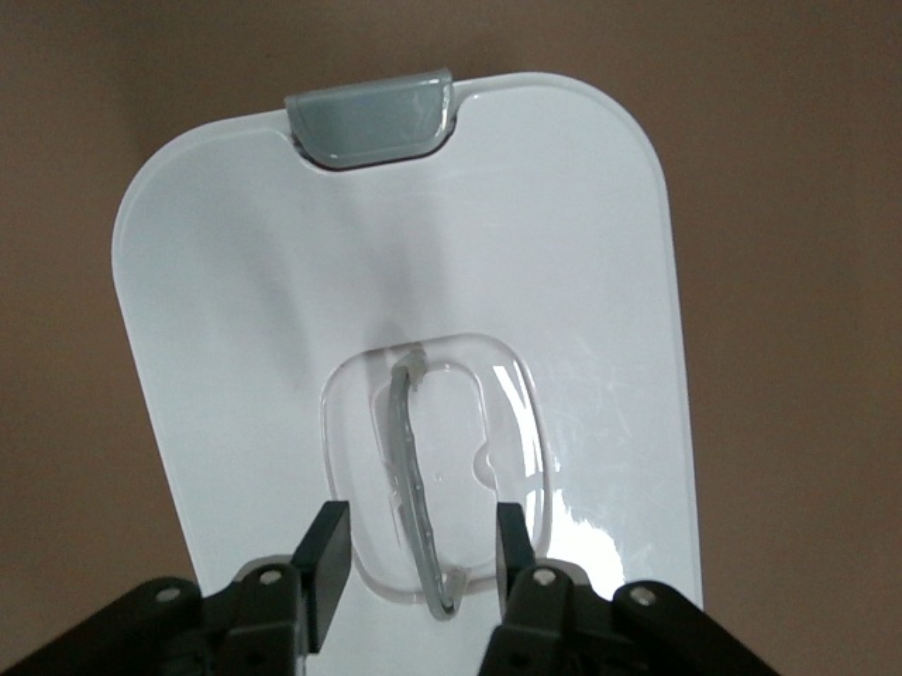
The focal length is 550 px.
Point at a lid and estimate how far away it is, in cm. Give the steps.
Location: (468, 296)
Edges: (152, 424), (680, 334)
Apparent span = √((680 − 152)² + (424 − 334)²) = 536 px
Physical span ≈ 23.4 cm
Depth = focal length × physical span / apparent span = 550 × 23.4 / 536 = 24.0 cm
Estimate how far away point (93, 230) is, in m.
0.356
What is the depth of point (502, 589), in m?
0.149
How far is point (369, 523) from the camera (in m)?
0.250
